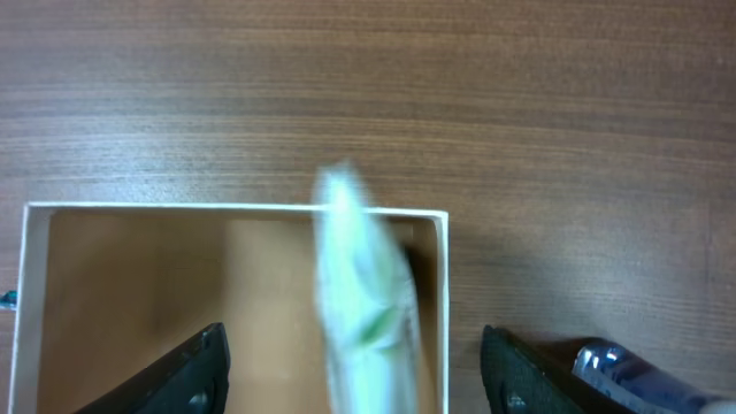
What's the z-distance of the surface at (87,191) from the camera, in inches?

approx. 10.5 in

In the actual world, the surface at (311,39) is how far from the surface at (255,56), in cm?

approx. 4.2 cm

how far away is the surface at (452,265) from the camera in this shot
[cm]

approx. 26.0 cm

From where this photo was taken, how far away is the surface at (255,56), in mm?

approx. 272 mm

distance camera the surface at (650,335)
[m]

approx. 0.256 m

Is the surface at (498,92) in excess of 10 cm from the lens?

yes

